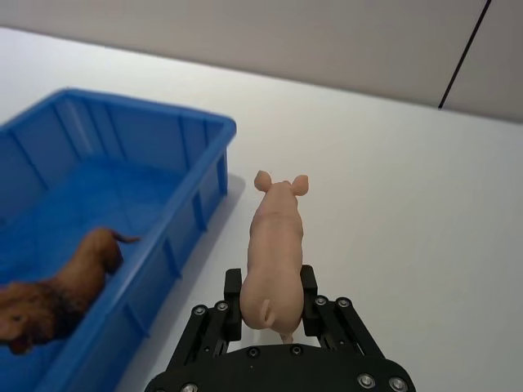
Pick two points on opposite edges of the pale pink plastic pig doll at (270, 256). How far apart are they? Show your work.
Real span ≈ 2.7 cm
Endpoints: (247, 254), (301, 259)
Span in pixels = sqrt((301 - 247)^2 + (259 - 254)^2) = 54 px
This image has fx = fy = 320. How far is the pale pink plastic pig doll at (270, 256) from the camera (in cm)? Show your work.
Depth = focal length * real span / span in pixels = 320 * 2.7 / 54 = 16.0 cm
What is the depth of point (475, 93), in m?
0.423
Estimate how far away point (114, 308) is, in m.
0.152
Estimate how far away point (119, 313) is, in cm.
15.6
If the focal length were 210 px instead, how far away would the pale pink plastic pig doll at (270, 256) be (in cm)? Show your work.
Depth = focal length * real span / span in pixels = 210 * 2.7 / 54 = 10.5 cm
